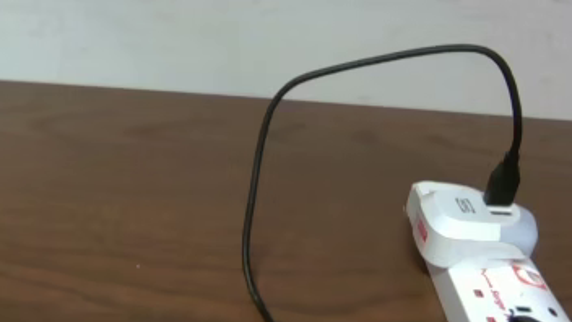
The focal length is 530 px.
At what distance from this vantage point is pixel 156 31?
58.2cm

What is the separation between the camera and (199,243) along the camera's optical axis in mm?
375

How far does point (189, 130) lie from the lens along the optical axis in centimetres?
52.8

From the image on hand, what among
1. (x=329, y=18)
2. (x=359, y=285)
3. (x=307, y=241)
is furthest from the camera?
(x=329, y=18)

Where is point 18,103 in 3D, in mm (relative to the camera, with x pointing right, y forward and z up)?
(-297, 555, 65)

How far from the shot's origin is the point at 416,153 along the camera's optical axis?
522mm

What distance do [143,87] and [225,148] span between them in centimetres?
17.4

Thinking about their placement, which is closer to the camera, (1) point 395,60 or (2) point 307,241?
(2) point 307,241

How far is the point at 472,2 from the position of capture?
22.95 inches

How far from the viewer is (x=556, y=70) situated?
623 millimetres

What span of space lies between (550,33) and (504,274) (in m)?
0.37

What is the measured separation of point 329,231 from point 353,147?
144 millimetres

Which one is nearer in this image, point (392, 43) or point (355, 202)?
point (355, 202)

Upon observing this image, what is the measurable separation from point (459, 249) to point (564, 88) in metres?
0.39

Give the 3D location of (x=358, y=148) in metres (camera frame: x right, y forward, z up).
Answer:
(0.068, 0.523, 0.011)

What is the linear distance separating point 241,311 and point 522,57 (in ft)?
1.50

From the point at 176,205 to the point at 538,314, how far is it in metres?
0.26

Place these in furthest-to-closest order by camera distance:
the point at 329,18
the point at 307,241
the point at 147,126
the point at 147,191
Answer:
the point at 329,18, the point at 147,126, the point at 147,191, the point at 307,241

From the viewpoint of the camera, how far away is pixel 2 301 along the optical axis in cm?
30.5

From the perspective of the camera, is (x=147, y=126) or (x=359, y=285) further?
(x=147, y=126)

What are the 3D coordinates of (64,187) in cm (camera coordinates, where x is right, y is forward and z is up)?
(-18.5, 42.0, -2.2)

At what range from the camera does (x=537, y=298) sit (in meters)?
0.31

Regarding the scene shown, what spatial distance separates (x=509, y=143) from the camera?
554 millimetres
